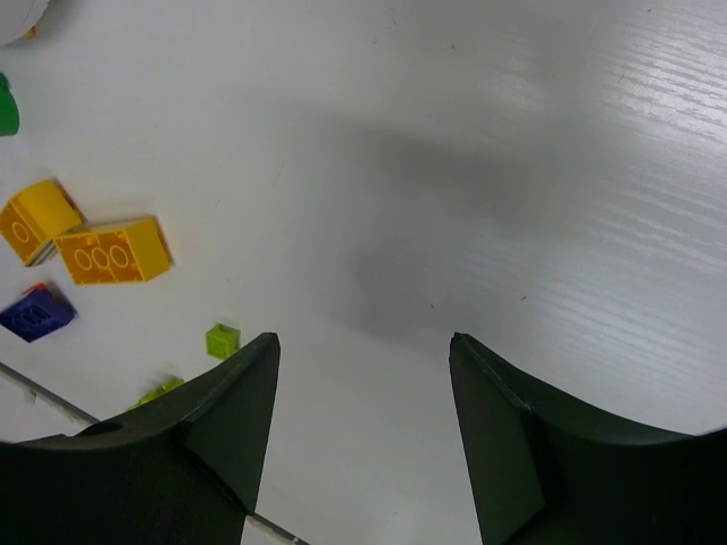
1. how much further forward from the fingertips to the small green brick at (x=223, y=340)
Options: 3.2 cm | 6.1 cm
6.1 cm
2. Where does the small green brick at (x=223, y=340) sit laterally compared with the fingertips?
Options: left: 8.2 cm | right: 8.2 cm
left: 8.2 cm
